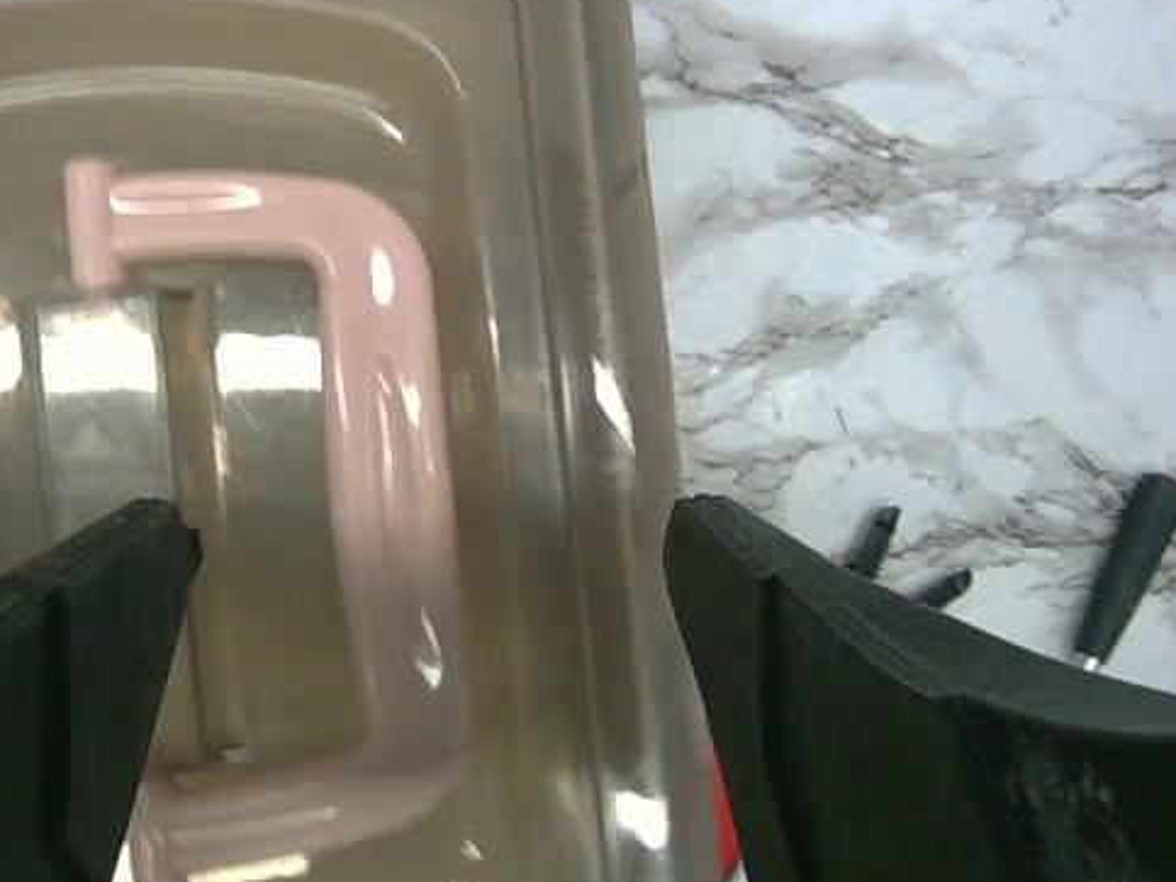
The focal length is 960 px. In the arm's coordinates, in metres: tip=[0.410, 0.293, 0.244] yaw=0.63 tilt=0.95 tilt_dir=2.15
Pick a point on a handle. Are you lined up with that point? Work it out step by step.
Handle: pixel (388, 447)
Where the gripper would land, going straight down: (426, 519)
Gap right in the image ≈ -0.006 m
Gap up in the image ≈ 0.012 m
Image right, in the arm's axes = (cos(yaw), sin(yaw)) = (cos(0.63), sin(0.63)) = (0.808, 0.589)
Image up, in the arm's axes = (-sin(yaw), cos(yaw)) = (-0.589, 0.808)
Move = gap right × image right + gap up × image up = -0.006 × (0.808, 0.589) + 0.012 × (-0.589, 0.808) = (-0.012, 0.006) m
Goal = tip + move = (0.410, 0.293) + (-0.012, 0.006) = (0.398, 0.299) m
Distance to move = √((-0.012)² + 0.006²) = 0.013 m
Lined up (within 0.02 m)? 0.013 < 0.02, so yes
